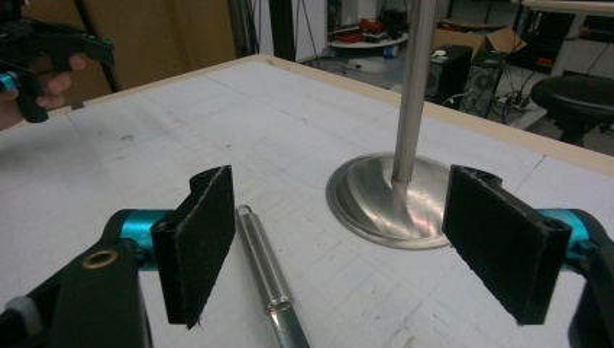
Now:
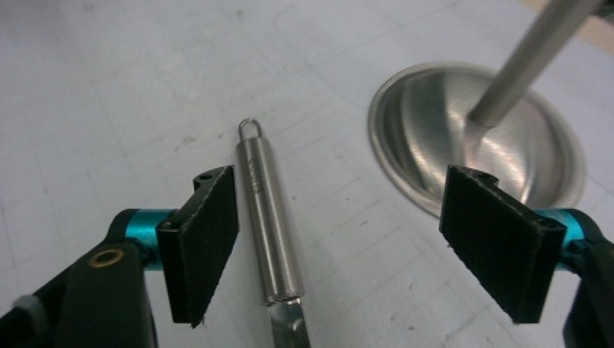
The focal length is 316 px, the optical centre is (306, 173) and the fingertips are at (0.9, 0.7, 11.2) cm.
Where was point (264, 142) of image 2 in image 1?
[254, 216]
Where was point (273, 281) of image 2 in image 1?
[269, 293]
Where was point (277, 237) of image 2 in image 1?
[269, 267]
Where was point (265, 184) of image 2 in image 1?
[258, 239]
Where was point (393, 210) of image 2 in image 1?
[352, 246]
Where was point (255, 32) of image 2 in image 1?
[240, 155]
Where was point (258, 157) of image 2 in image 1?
[251, 224]
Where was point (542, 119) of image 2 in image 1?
[439, 172]
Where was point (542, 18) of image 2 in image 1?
[402, 101]
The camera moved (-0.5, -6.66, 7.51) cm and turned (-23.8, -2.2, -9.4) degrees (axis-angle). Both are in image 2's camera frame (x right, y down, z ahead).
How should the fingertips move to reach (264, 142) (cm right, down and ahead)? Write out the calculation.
Match in image 1: (254, 216)
Lens distortion: small
Corrected for the turn = (254, 216) rotated by (23.8, 2.2, 9.4) degrees = (269, 74)
Disparity in y = 74 - 142 = -68 px
Pixels from centre = 74 - 173 = -99 px
Depth = (focal length * move down - pixels from centre * move ahead) / disparity = (316 * (-6.66) - (-99) * 7.51) / (-68) = (-2104.56 - (-743.49)) / (-68) = -1361.07 / (-68) = 20.0 cm
Right of the camera = (x - centre x) * depth / focal length = (264 - 306) * 20.0 / 316 = -2.7 cm
Down from the camera = (y - centre y) * depth / focal length = (142 - 173) * 20.0 / 316 = -2.0 cm
From the fingertips = (right, down, depth) - fingertips = (-2.7, -2.0, 20.0) - (0.9, 0.7, 11.2) = (-3.6, -2.7, 8.8) cm
Would the fingertips close on that exact spot? no
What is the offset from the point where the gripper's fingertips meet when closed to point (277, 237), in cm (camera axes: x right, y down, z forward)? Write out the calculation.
Match in image 1: (269, 267)
Lens distortion: small
Corrected for the turn = (269, 267) rotated by (23.8, 2.2, 9.4) degrees = (279, 127)
Disparity in y = 127 - 237 = -110 px
Pixels from centre = 127 - 173 = -46 px
Depth = (focal length * move down - pixels from centre * move ahead) / disparity = (316 * (-6.66) - (-46) * 7.51) / (-110) = (-2104.56 - (-345.46)) / (-110) = -1759.1 / (-110) = 16.0 cm
Right of the camera = (x - centre x) * depth / focal length = (277 - 306) * 16.0 / 316 = -1.5 cm
Down from the camera = (y - centre y) * depth / focal length = (237 - 173) * 16.0 / 316 = 3.2 cm
From the fingertips = (right, down, depth) - fingertips = (-1.5, 3.2, 16.0) - (0.9, 0.7, 11.2) = (-2.4, 2.5, 4.8) cm
Would the fingertips close on that exact spot? no
